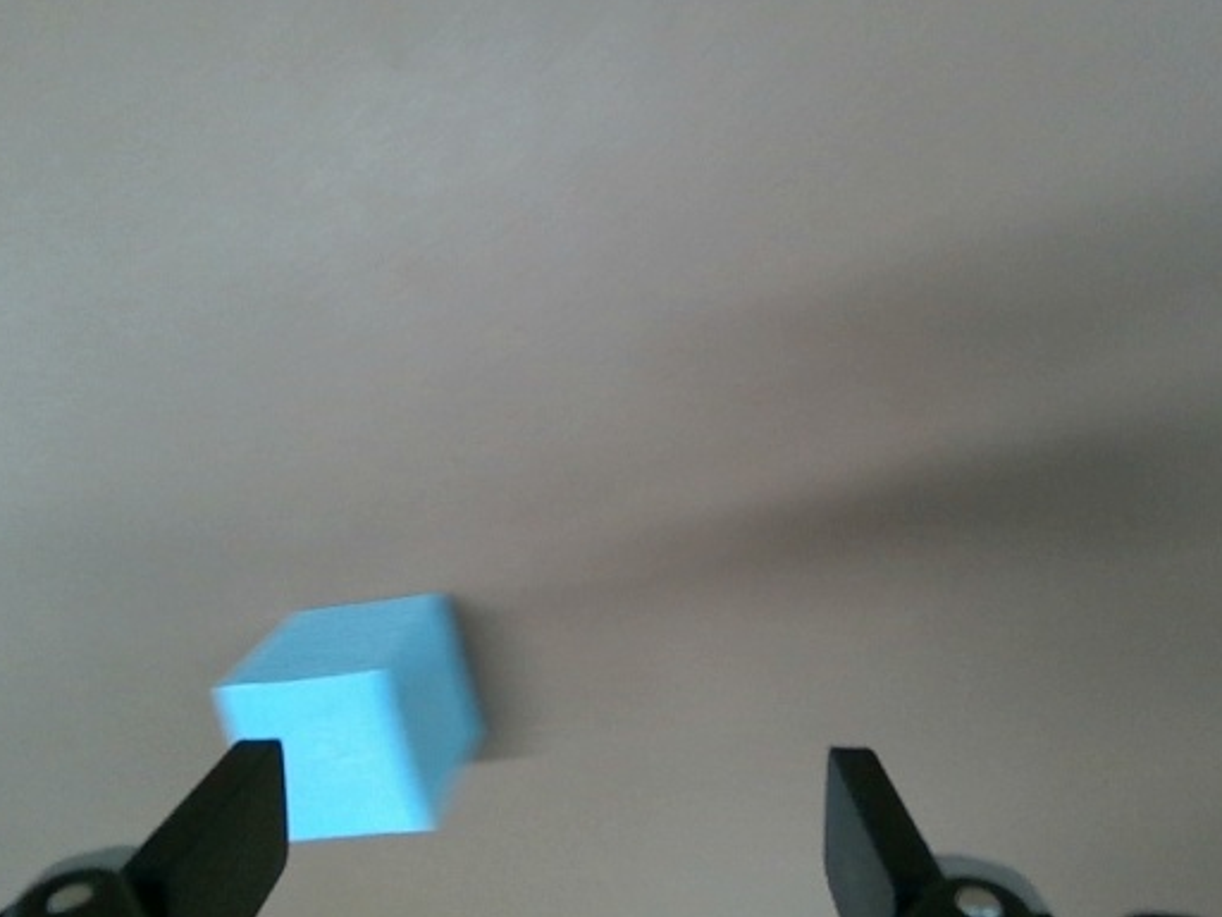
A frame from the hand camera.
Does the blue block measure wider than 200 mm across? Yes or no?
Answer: no
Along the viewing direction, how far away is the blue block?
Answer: 278 mm
